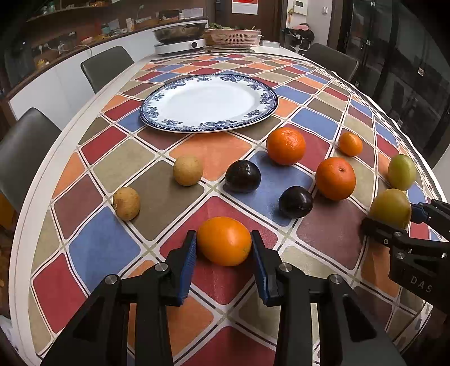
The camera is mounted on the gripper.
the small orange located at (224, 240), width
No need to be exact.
34 mm

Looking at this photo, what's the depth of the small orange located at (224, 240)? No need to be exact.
97 mm

